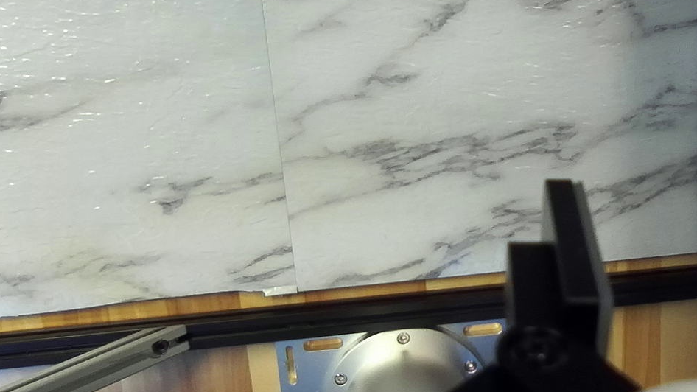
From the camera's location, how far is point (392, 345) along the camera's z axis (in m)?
0.551

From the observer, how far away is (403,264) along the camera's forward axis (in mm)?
560

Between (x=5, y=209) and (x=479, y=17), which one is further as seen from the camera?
(x=5, y=209)

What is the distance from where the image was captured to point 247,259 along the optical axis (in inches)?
22.15

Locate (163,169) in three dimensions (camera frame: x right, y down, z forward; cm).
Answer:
(-12.2, -1.8, 54.7)

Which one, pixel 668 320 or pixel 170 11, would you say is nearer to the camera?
pixel 170 11

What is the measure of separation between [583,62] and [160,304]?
1.121 feet

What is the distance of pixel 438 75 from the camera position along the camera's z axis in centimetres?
52.4

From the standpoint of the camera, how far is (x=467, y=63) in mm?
521

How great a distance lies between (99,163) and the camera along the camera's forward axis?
54.8 centimetres

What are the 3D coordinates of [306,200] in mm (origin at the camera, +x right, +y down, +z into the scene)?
(-27, 3, 550)

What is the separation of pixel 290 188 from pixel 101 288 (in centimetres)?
14.9

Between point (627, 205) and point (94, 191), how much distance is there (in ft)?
1.213

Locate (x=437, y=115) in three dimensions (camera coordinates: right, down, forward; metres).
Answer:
(0.062, -0.056, 0.531)

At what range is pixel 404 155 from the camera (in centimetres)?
53.9

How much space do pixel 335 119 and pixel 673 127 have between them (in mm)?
239

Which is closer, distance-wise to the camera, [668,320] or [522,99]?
[522,99]

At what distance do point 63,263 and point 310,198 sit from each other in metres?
0.173

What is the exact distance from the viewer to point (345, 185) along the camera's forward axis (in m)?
0.546

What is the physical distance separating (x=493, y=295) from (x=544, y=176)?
0.096 meters

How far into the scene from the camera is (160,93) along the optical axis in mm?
534
